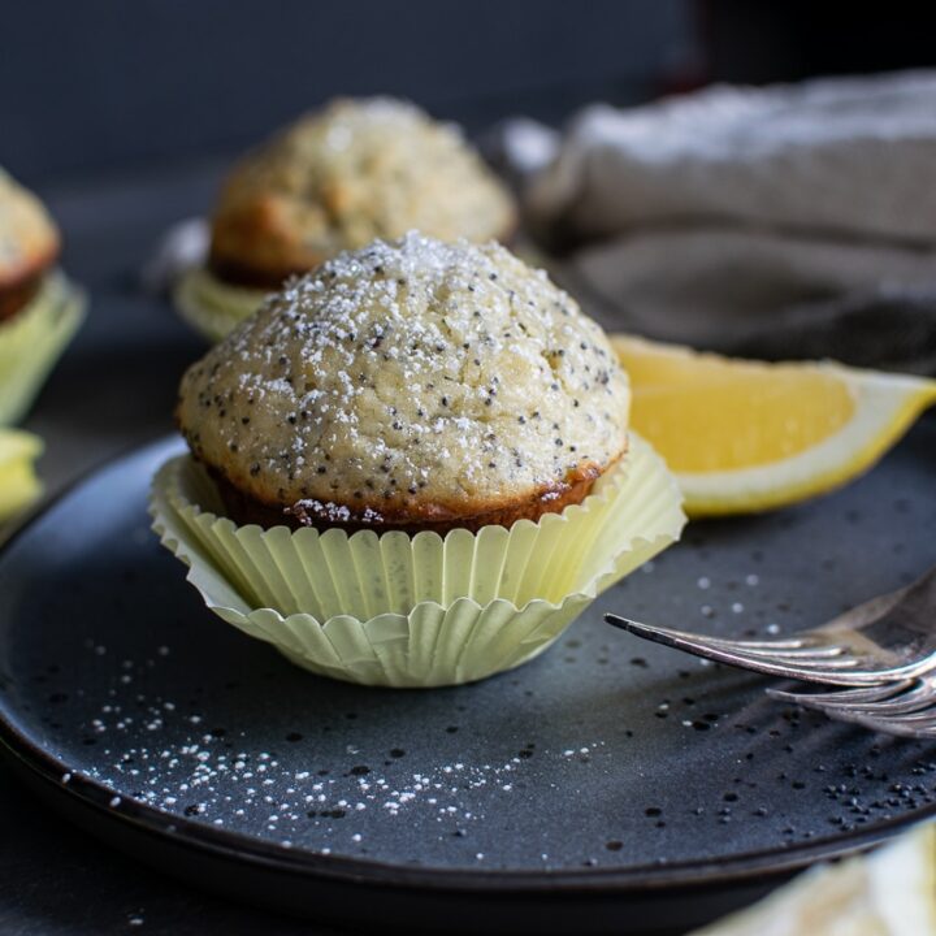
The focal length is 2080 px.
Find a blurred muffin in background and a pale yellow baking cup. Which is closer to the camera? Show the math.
Blurred muffin in background: pixel (338, 202), depth ≈ 45.4 cm
Pale yellow baking cup: pixel (416, 579), depth ≈ 31.2 cm
Comparison: 31.2 < 45.4
Closer to the camera: pale yellow baking cup
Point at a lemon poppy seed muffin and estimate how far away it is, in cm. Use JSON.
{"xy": [407, 397], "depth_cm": 31.1}
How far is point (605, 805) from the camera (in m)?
0.29
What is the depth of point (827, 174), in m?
0.47
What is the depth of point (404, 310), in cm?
31.8
